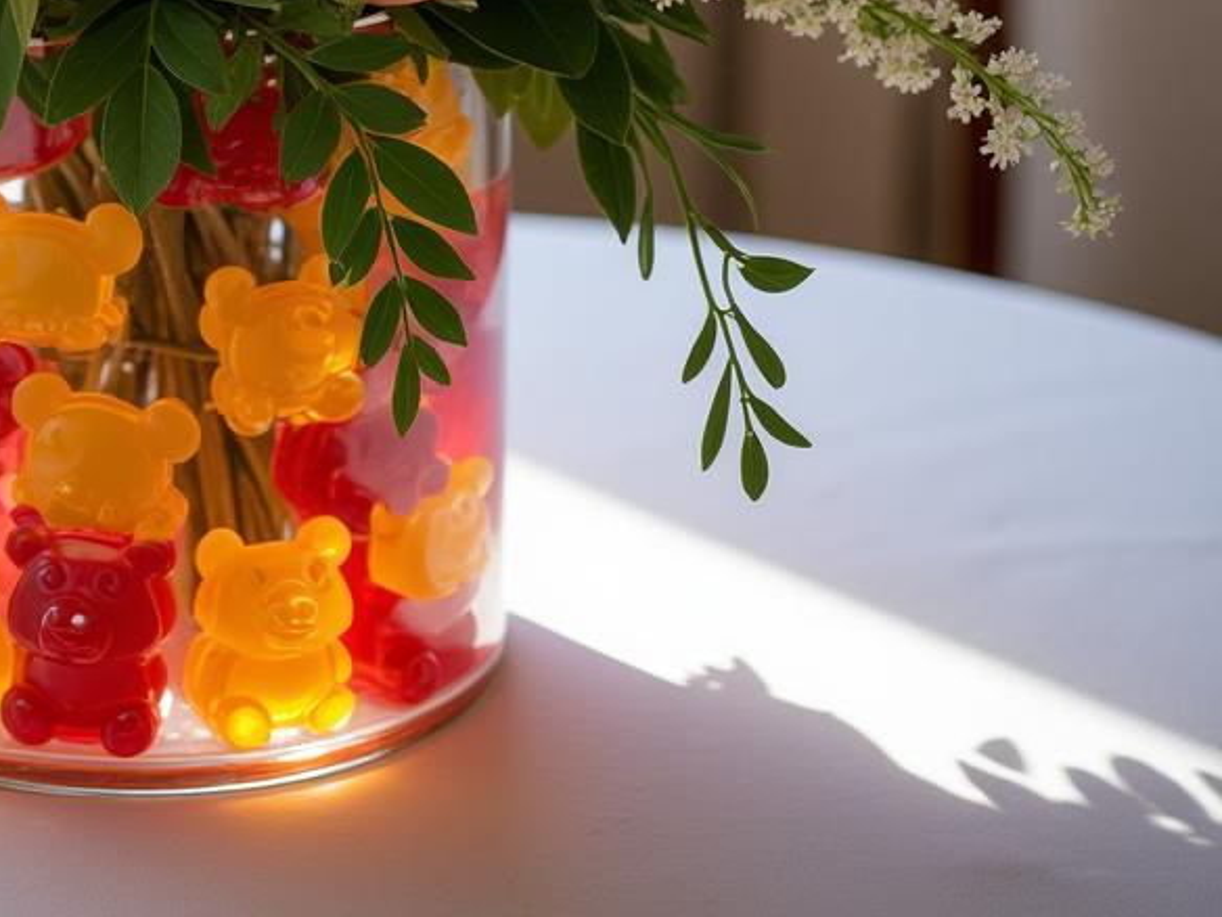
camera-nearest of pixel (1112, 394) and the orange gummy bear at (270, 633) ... The orange gummy bear at (270, 633).
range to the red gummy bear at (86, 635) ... 100.7 cm.
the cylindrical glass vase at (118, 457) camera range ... 100.1 cm.
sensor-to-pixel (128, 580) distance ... 100.7 cm.
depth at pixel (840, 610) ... 112.7 cm.
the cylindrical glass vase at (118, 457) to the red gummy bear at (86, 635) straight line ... 4.4 cm.
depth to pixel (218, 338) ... 100.5 cm.
